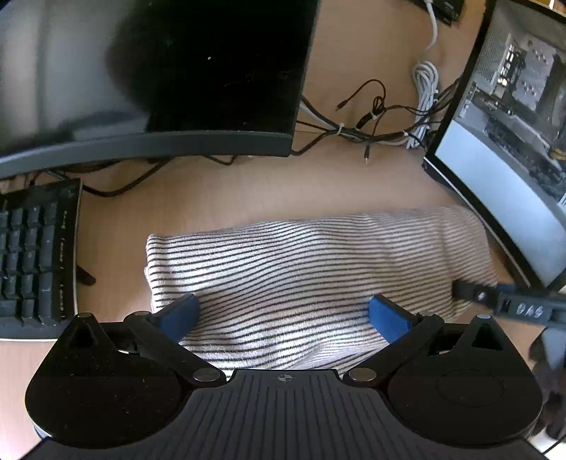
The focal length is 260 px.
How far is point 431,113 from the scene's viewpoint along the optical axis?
1.355 feet

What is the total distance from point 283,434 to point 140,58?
0.600 feet

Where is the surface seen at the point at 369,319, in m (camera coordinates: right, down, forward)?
(0.050, 0.050, 0.143)

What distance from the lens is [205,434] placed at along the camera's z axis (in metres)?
0.039

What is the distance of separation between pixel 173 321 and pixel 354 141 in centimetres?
39.4

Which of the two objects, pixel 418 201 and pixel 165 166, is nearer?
pixel 165 166

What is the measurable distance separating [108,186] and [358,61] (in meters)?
0.381

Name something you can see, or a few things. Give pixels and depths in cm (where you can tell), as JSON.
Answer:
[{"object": "sunlit wooden desk", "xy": [226, 212], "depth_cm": 25.7}, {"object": "black keyboard", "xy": [35, 255]}]

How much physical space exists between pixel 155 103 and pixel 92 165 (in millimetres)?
176

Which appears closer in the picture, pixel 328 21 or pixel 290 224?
pixel 290 224

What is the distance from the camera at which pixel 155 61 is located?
0.119 m

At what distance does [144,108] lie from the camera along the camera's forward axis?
137 millimetres

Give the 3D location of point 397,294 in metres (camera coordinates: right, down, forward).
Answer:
(0.076, 0.040, 0.163)

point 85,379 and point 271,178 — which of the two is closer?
point 85,379

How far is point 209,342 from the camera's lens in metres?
0.120

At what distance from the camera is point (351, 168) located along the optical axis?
1.208ft

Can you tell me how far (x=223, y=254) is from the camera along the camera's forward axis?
0.150 m

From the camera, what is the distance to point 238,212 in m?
0.261
